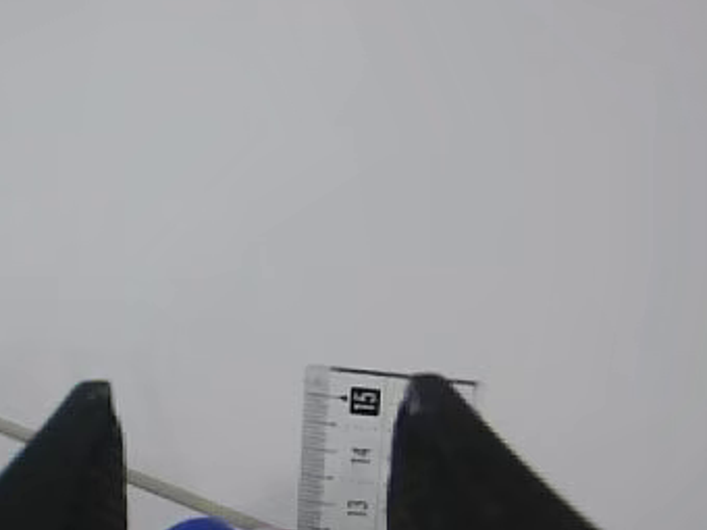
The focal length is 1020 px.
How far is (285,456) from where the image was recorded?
0.337 metres

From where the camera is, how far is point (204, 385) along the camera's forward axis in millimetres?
357

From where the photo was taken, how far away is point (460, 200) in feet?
1.431

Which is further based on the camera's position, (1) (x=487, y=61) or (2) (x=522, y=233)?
(1) (x=487, y=61)

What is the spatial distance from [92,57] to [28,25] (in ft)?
0.170

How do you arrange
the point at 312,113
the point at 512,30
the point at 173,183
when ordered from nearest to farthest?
the point at 173,183 < the point at 312,113 < the point at 512,30

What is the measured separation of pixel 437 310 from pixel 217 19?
242mm

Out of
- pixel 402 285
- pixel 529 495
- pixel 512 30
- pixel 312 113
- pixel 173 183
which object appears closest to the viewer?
pixel 529 495

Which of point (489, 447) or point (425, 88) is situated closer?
point (489, 447)

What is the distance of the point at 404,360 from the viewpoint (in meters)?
0.369

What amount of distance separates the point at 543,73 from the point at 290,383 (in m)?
0.234

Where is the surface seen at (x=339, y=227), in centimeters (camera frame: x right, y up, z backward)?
(-0.6, 1.5, -42.0)

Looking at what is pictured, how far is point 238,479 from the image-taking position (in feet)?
1.082

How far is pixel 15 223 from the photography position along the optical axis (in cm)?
41.7

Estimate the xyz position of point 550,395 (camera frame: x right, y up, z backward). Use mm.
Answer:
(66, -44, -359)

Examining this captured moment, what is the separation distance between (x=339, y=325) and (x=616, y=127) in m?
0.179

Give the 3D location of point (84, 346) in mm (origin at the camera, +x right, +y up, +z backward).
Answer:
(-98, -30, -368)

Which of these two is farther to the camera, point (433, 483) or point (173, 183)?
point (173, 183)

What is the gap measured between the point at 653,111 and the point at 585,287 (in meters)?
0.130

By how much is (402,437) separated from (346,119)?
1.233 ft

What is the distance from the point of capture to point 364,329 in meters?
0.379

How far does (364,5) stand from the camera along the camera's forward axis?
55.9 cm

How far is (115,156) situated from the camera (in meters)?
0.452
